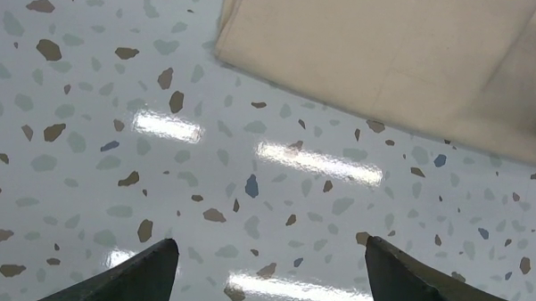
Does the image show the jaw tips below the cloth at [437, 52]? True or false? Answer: True.
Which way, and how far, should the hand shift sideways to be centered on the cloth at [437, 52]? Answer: Right by 153 mm.
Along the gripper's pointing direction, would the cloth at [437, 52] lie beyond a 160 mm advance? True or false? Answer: True.
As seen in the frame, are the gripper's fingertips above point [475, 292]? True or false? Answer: True.
